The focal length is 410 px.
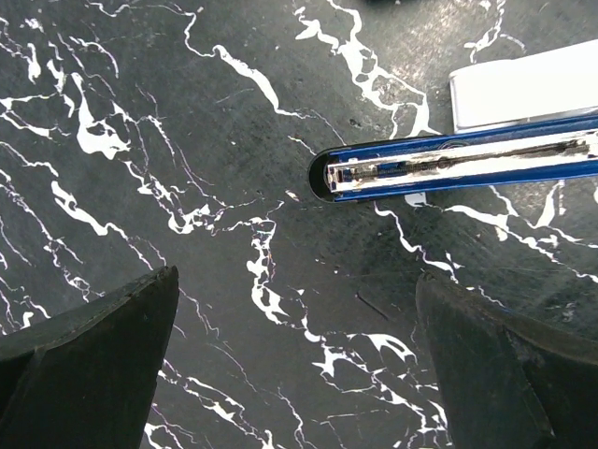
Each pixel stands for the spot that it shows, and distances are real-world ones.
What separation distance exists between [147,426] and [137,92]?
9.25 inches

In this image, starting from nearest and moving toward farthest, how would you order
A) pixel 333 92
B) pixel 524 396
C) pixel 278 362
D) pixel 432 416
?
pixel 524 396, pixel 333 92, pixel 432 416, pixel 278 362

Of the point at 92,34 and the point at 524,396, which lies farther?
the point at 92,34

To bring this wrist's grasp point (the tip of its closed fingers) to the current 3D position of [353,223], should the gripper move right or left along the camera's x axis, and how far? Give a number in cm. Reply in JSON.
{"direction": "right", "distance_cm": 3.1}

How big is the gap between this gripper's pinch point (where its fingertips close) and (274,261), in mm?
89

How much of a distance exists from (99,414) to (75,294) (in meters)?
0.228

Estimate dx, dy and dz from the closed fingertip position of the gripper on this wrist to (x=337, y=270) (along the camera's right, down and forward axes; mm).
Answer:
(23, 7, 78)

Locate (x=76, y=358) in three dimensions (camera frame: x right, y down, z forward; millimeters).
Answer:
(-46, 28, 83)

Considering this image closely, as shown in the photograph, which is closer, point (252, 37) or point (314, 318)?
point (252, 37)

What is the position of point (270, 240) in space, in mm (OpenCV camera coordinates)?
(-16, 10, 235)

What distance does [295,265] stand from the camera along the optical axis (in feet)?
0.767

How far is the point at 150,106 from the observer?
24.0 cm

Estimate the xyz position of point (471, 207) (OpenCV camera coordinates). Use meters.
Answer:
(0.086, -0.009, 0.199)

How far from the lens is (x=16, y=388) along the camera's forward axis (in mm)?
66

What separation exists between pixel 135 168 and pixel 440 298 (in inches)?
7.99

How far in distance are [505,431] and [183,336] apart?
22.3cm

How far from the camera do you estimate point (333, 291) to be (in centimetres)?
23.0

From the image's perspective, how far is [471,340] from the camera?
10.1cm

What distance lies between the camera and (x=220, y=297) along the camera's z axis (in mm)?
254

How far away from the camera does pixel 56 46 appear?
250 mm

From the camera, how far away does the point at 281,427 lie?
0.261 meters

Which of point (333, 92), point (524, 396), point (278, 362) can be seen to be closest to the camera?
point (524, 396)

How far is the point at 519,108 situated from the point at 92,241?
0.857 feet

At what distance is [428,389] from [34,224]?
285 mm

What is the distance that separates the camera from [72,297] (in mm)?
291

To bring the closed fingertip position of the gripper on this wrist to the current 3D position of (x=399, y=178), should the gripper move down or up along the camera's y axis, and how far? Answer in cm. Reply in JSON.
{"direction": "up", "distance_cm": 4.0}

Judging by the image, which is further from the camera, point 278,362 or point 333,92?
point 278,362
